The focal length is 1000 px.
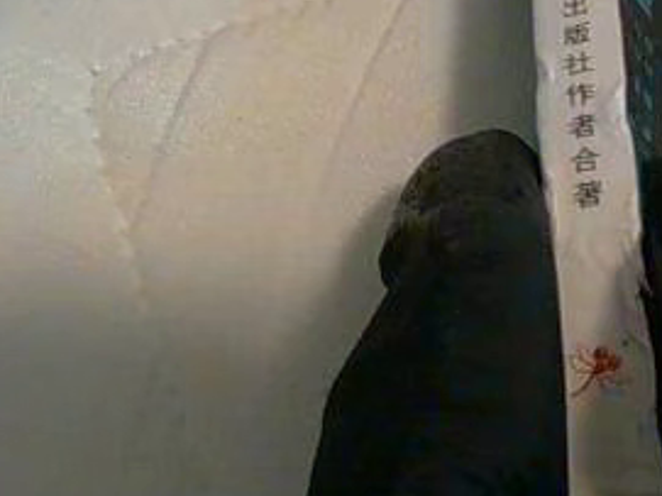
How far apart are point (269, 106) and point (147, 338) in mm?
29

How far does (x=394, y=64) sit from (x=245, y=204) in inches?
0.98

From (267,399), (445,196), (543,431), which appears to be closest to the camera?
(543,431)

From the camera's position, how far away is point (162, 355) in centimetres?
11.0

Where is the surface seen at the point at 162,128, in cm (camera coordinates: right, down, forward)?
(-1.8, -1.4, 11.6)

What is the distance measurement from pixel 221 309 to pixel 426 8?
0.146 feet

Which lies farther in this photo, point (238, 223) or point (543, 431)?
point (238, 223)

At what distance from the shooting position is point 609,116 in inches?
3.57

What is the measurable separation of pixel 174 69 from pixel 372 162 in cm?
2.5

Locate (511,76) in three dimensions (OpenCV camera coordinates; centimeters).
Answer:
(2.2, -2.1, 12.1)

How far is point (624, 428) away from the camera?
7.7 cm

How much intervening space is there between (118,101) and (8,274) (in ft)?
0.071

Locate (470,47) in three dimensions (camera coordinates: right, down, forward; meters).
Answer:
(0.017, -0.025, 0.122)

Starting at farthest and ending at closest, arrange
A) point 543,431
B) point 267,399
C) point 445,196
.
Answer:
1. point 267,399
2. point 445,196
3. point 543,431

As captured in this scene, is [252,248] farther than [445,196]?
Yes

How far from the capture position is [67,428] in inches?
4.22

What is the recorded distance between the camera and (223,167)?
0.115 meters

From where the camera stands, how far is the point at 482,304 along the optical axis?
0.071 metres

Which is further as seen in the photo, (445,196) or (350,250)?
(350,250)

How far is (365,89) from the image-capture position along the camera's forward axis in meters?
0.120

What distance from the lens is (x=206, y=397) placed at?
10.9 cm

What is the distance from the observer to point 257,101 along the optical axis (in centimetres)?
11.8

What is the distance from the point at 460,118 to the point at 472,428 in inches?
2.43
